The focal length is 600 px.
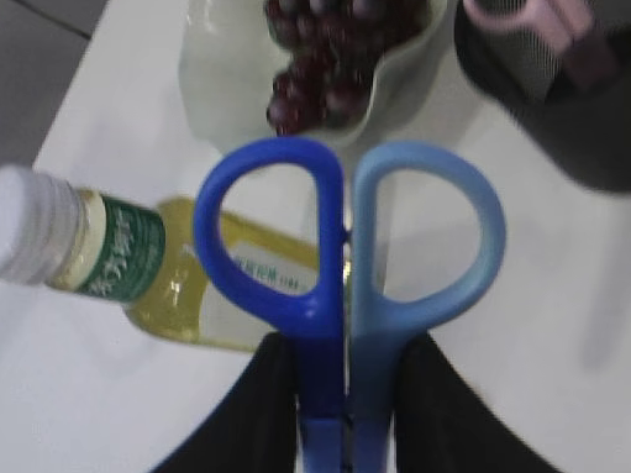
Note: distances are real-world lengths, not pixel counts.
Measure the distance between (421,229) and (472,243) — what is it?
0.111 ft

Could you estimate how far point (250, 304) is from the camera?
0.110 m

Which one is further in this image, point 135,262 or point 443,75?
point 443,75

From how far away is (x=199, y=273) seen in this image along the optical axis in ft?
0.830

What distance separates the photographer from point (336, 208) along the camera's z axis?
0.102 meters

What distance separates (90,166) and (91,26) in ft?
1.682

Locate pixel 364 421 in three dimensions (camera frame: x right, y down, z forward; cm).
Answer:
(0.9, 3.5, 11.6)

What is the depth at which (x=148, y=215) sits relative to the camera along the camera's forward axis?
0.809 feet

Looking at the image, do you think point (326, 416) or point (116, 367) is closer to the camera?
point (326, 416)

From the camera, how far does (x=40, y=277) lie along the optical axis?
0.220m

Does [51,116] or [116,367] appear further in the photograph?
[51,116]

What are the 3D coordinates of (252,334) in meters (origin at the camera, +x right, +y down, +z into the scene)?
(-0.029, 0.045, 0.283)

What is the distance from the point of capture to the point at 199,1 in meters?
0.444

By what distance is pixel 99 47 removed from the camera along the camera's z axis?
648mm

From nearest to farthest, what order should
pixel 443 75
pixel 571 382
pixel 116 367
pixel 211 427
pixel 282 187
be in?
1. pixel 211 427
2. pixel 571 382
3. pixel 443 75
4. pixel 282 187
5. pixel 116 367

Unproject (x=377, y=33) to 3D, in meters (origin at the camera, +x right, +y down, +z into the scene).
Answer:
(0.034, -0.113, 0.334)

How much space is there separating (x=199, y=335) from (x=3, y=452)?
432mm

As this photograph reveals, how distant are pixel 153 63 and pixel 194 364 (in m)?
0.290

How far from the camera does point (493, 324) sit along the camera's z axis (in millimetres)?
306

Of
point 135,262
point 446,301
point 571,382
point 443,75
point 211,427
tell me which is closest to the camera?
point 211,427

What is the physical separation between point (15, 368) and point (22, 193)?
1.513 ft

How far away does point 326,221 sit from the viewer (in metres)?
0.103

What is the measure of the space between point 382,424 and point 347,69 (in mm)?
262
